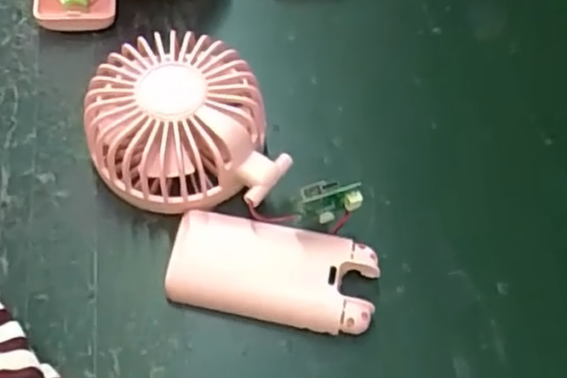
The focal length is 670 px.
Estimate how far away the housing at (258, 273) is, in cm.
31.1
